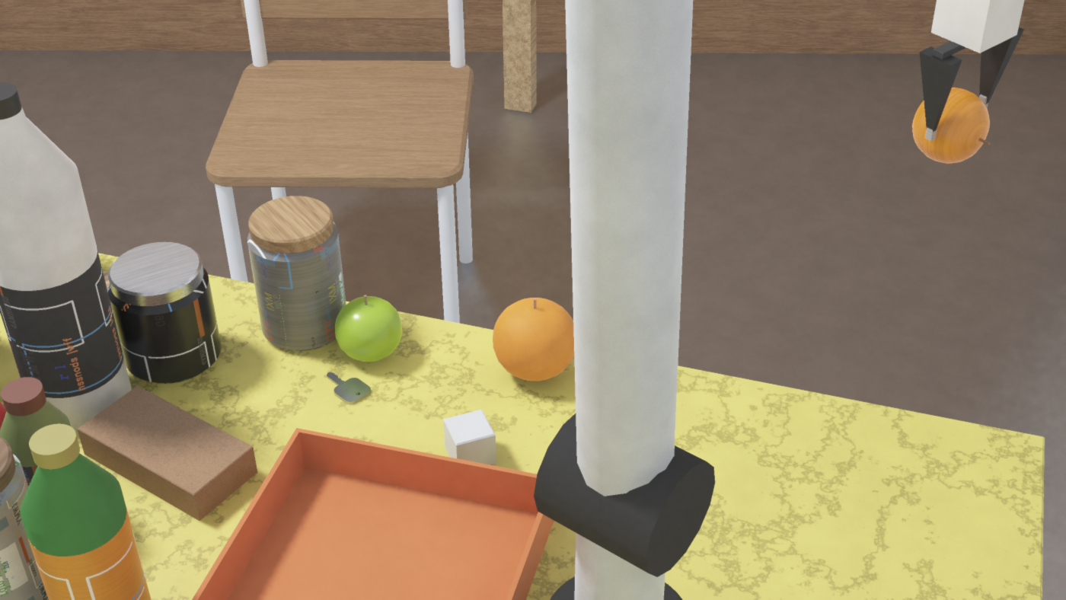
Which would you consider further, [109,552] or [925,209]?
[925,209]

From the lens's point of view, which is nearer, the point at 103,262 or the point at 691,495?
the point at 691,495

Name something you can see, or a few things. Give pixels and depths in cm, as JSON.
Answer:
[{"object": "key", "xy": [349, 389], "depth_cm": 120.9}, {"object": "bottle", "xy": [79, 524], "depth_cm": 89.6}]

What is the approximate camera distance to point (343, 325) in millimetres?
1215

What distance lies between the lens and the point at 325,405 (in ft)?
3.928

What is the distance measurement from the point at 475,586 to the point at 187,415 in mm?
301

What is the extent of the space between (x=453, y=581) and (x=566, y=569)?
8.9 cm

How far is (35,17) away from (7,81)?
0.674 ft

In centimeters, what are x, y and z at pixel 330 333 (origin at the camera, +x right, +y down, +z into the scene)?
(-19.0, 3.1, 125.3)

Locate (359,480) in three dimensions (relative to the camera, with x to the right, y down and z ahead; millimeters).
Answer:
(-145, 151, 1117)

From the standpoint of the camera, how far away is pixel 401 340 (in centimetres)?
127.0

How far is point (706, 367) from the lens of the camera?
8.391 feet

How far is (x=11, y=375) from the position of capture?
1.232 metres

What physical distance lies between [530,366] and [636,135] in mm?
539

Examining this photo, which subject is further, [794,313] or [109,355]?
[794,313]

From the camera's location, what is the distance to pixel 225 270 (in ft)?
9.233

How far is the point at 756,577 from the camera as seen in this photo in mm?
1036

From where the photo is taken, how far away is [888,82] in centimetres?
346.3
